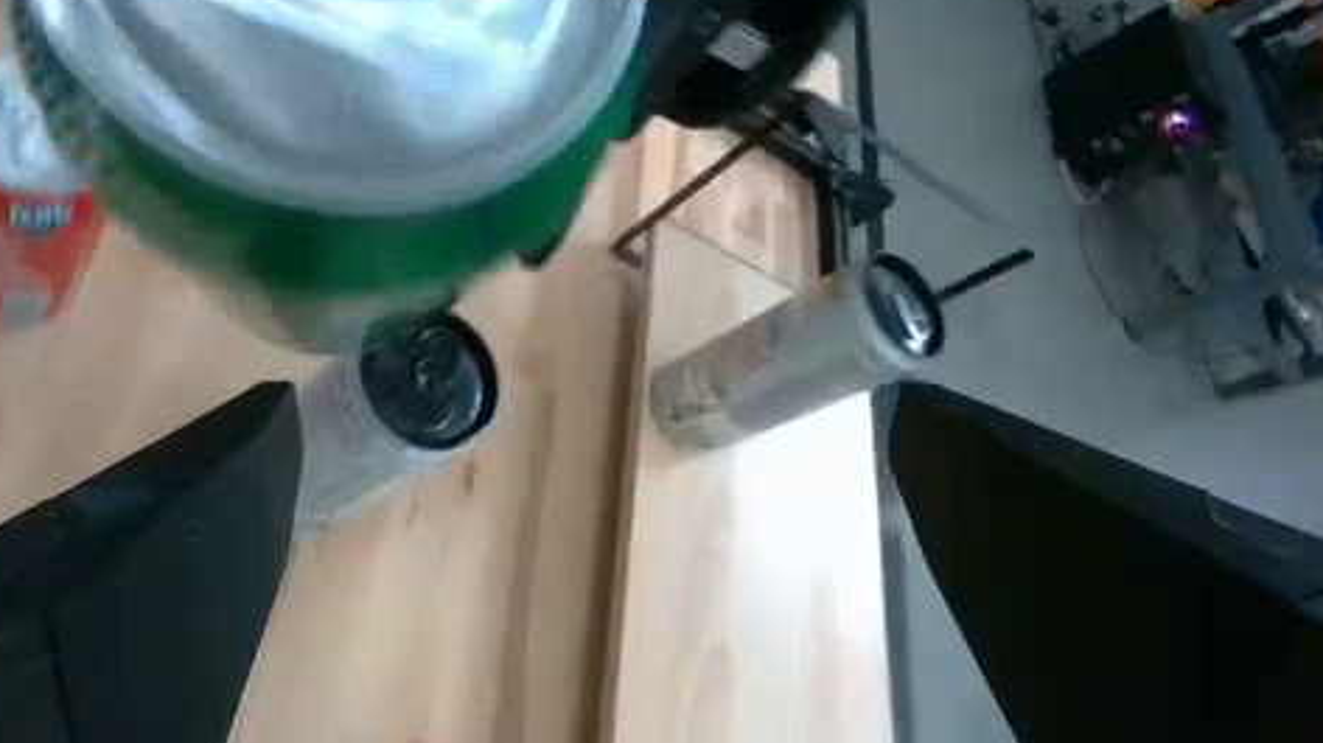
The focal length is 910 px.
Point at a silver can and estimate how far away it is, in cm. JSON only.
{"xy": [850, 337], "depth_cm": 41.4}
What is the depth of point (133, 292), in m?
0.43
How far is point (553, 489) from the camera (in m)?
0.51
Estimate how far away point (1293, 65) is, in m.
2.86
